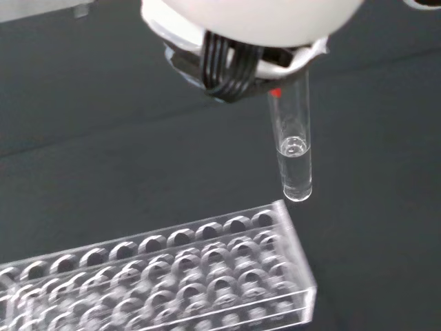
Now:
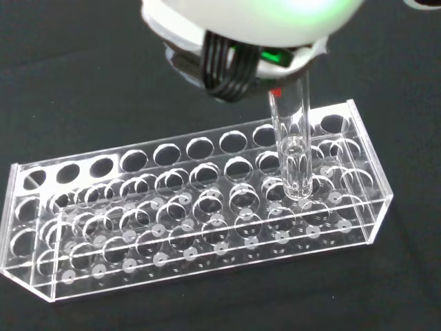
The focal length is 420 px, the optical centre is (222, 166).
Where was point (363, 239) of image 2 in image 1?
[298, 320]
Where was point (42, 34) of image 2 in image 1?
[15, 129]
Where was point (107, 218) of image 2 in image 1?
[72, 312]
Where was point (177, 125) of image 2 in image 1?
[138, 216]
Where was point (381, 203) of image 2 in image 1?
[307, 292]
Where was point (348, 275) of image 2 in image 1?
out of view
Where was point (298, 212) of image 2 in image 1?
[241, 300]
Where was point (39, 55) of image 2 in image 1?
[12, 150]
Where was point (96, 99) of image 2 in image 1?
[64, 192]
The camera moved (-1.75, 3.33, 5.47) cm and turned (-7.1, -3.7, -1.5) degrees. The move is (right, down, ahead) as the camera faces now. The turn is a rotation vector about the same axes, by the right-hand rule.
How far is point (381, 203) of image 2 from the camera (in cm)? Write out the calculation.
In image 1: (307, 292)
Lens distortion: small
Without the rotation = (307, 292) rotated by (7.1, 3.7, 1.5) degrees = (330, 241)
Parallax in x = 330 - 381 = -51 px
Pixels from centre = 330 - 222 = 108 px
Depth = (focal length × move right - pixels from centre × move ahead) / parallax = (420 × (-1.75) - 108 × 5.47) / (-51) = (-735 - 590.76) / (-51) = -1325.76 / (-51) = 26.0 cm
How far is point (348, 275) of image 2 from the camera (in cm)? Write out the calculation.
In image 1: out of view, so can't triangulate
Estimated depth ≈ 30.7 cm
